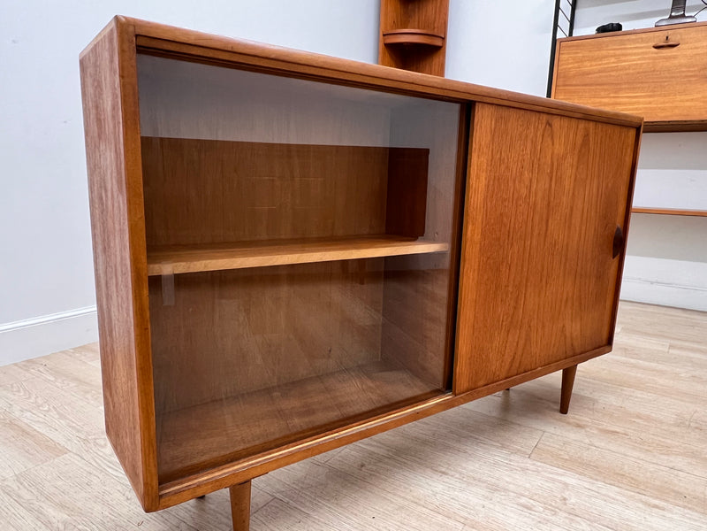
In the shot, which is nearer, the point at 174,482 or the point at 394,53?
the point at 174,482

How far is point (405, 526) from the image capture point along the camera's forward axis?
72cm

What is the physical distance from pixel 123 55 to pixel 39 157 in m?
1.05

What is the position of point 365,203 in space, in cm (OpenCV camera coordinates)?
(2, -11, 82)

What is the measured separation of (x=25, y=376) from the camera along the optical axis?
3.95 feet

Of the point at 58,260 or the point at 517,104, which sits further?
the point at 58,260

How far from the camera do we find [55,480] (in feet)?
2.67

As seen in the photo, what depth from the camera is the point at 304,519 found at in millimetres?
736

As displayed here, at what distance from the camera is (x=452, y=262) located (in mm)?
786

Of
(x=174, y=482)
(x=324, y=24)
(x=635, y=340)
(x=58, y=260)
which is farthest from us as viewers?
(x=324, y=24)

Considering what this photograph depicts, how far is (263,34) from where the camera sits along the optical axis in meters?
1.79

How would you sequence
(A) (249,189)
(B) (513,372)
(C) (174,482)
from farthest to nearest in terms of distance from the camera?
(B) (513,372) > (A) (249,189) > (C) (174,482)

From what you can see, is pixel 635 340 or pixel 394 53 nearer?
pixel 635 340

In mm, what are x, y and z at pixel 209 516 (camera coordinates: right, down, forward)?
(-223, 387, 737)

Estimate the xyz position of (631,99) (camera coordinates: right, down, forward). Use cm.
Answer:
(102, -61, 174)

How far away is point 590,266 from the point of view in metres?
0.97

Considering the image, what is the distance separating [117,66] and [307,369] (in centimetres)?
50

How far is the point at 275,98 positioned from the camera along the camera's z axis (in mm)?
620

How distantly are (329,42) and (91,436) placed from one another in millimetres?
1777

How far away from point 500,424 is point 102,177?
2.98ft

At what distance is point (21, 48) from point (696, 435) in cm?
185

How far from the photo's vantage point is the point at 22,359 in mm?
1298

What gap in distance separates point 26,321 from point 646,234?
2.34m
